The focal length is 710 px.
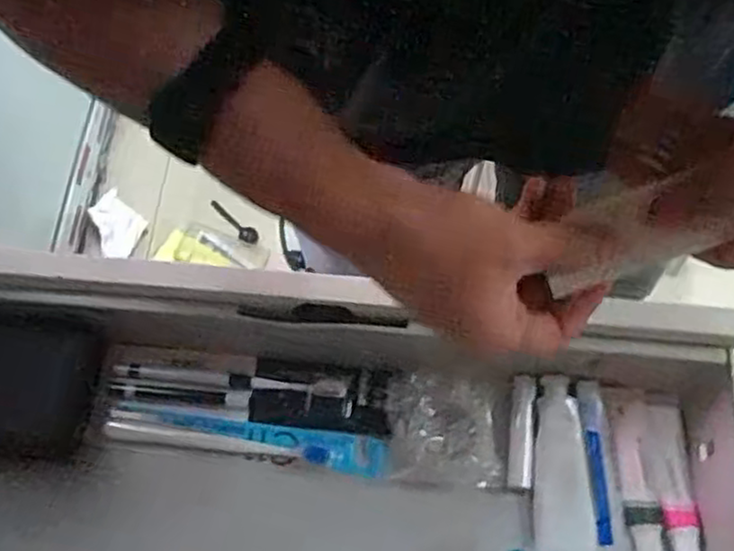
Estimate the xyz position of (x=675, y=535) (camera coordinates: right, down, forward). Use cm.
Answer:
(21.4, 18.0, 49.8)

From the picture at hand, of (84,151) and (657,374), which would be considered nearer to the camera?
(657,374)

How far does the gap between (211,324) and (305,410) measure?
10.1 centimetres

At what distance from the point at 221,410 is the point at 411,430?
0.483 ft

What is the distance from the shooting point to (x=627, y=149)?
1.154 feet

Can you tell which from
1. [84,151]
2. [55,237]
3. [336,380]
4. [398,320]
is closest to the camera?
[398,320]

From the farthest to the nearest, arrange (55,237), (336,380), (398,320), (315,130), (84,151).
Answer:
(84,151) > (55,237) > (336,380) > (398,320) > (315,130)

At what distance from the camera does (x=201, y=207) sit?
4.226 feet

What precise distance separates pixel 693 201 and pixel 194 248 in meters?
1.02

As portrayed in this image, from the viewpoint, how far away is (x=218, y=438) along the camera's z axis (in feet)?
1.77

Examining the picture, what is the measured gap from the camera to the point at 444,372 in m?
0.54

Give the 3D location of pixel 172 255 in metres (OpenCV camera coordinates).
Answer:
(-0.345, -0.036, 1.240)

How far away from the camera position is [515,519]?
0.51 m

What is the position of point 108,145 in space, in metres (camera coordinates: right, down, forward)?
(-0.494, -0.248, 1.332)

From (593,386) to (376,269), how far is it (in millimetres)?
287

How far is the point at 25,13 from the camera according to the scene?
29.4 centimetres

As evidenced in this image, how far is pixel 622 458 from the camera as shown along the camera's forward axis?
0.53 meters

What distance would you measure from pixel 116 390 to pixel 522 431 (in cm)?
31.3

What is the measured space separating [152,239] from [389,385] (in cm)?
83.0

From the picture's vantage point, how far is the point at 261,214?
1.27 metres

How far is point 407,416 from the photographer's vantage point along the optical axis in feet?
1.74

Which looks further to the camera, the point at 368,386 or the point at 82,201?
the point at 82,201

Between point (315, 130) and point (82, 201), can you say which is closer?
point (315, 130)
